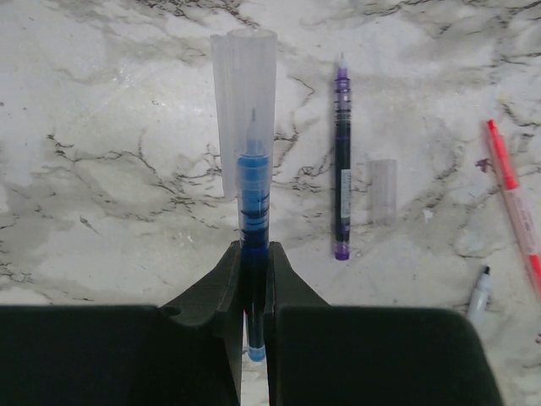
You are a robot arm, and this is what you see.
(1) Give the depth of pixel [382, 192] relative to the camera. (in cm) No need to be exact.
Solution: 21 centimeters
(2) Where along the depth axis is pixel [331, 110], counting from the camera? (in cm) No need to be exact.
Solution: 20 centimeters
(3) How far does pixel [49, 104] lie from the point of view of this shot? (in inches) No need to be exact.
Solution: 8 inches
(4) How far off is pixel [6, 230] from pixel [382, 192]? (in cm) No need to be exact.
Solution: 24 centimeters
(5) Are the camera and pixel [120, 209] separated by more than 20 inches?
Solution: No
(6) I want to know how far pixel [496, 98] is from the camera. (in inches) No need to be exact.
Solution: 8 inches
